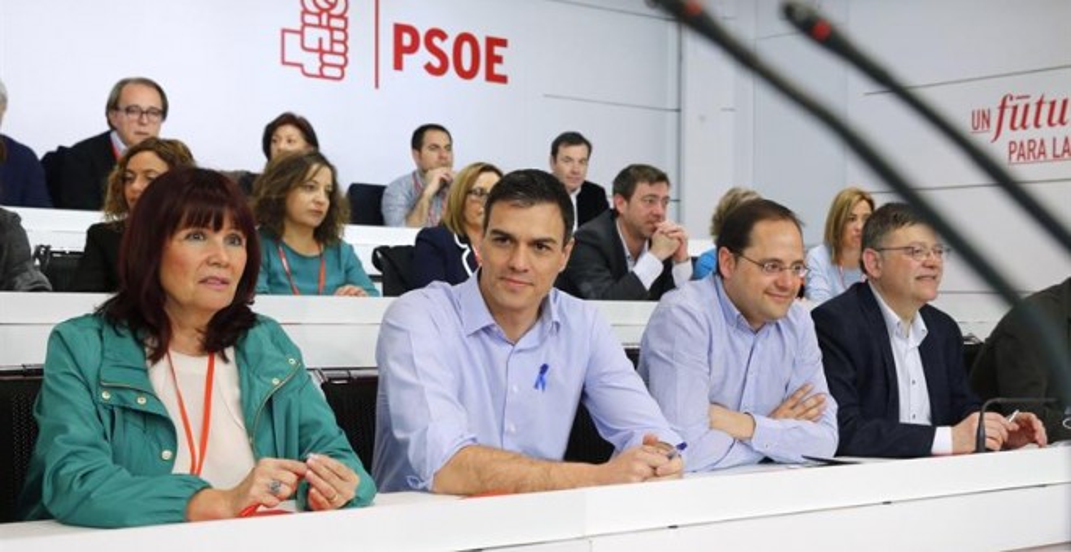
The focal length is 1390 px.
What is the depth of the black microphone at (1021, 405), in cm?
197.2
